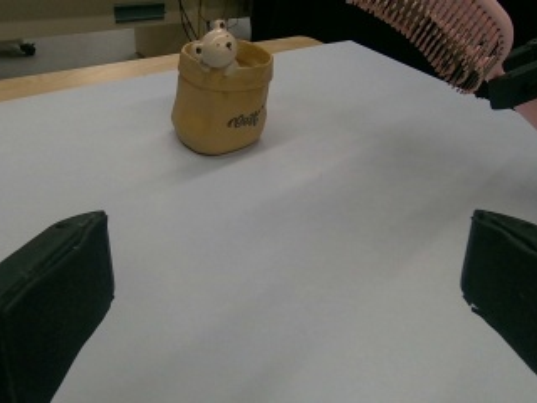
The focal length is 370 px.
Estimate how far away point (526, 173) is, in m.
0.367
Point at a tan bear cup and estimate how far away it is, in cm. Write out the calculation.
Pixel: (222, 94)
Edges: (176, 90), (266, 103)
Size in pixels = sqrt((266 - 176)**2 + (103 - 90)**2) = 91 px
Physical size ~ 7.6 cm
Depth = focal length * physical size / size in pixels = 370 * 7.6 / 91 = 30.9 cm
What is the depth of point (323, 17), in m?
1.379
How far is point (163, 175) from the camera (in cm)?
29.1
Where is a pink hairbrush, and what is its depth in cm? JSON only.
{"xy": [457, 29], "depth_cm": 23.2}
